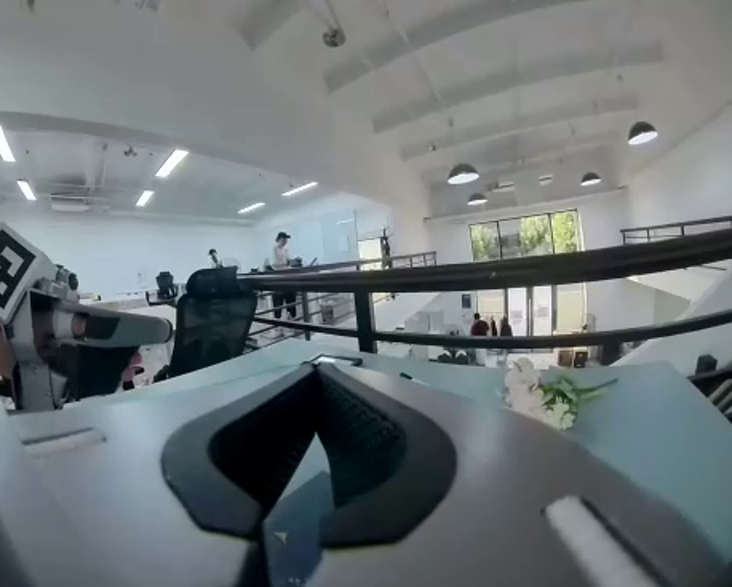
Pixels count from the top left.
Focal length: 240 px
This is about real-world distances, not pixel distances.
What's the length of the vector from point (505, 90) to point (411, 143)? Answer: That's roughly 2.06 m.
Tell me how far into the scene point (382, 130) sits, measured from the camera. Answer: I'd say 3.75 m.
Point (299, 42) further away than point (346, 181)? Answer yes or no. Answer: No.
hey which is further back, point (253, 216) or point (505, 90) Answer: Point (253, 216), I'd say.
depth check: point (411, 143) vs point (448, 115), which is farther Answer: It would be point (411, 143).
